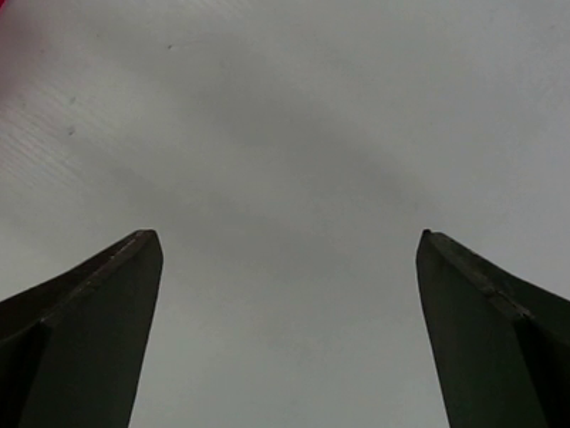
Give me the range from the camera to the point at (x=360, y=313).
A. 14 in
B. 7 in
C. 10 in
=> A. 14 in
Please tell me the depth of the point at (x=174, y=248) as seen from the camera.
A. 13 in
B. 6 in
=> A. 13 in
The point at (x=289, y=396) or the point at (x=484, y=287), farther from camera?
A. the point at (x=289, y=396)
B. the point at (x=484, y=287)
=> A. the point at (x=289, y=396)
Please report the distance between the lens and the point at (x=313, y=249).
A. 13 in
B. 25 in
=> A. 13 in
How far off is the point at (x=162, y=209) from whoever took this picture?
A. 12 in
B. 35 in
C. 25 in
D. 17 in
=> A. 12 in
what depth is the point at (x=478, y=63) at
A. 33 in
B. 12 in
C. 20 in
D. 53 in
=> B. 12 in
